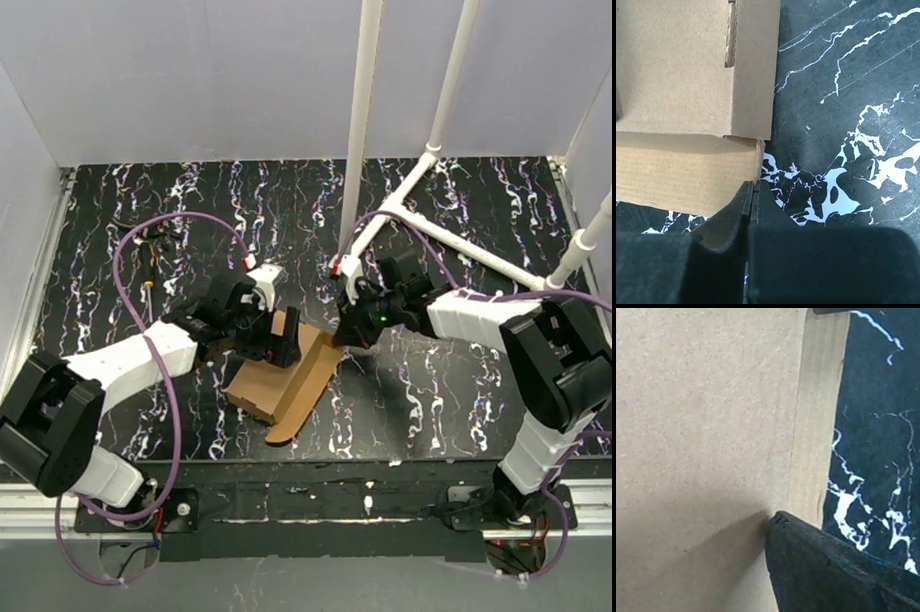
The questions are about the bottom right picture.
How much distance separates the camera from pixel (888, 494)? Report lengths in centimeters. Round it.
roughly 26cm

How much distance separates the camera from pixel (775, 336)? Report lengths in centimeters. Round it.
roughly 14cm

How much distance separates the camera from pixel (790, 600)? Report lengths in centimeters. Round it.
roughly 13cm

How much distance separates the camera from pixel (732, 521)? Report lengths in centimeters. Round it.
roughly 15cm

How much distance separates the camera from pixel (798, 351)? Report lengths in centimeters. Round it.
roughly 15cm

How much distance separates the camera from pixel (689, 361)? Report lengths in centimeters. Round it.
roughly 13cm

